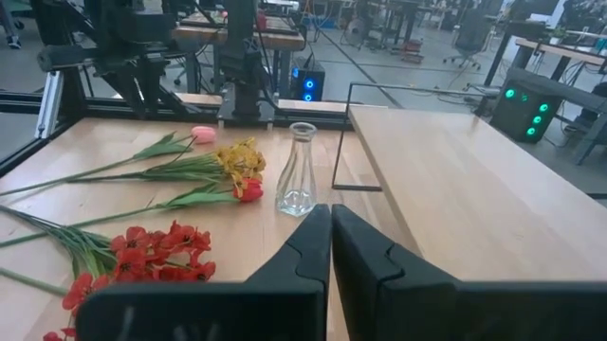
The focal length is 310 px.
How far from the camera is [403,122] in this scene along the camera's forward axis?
40.7cm

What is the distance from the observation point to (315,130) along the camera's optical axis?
0.420 meters

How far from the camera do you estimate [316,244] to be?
0.072m

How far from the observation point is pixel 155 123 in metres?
0.663

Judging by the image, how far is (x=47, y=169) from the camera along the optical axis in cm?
48.7

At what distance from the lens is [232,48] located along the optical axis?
1.992 ft

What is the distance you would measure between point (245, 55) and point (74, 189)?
0.373 m

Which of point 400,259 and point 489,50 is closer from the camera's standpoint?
point 400,259

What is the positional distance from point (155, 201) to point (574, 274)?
462 millimetres

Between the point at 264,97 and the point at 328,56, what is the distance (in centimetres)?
392.0

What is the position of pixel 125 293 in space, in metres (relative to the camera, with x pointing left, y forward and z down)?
(0.020, 0.034, 0.014)

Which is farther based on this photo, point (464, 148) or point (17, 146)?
point (17, 146)

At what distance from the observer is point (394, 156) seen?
32.1cm

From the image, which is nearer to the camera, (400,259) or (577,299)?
(577,299)

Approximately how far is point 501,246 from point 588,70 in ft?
13.031

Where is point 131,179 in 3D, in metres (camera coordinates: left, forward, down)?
(0.270, 0.484, 0.018)

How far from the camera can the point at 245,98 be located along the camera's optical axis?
0.672 meters

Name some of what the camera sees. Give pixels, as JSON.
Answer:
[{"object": "clear glass vase", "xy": [298, 170]}]
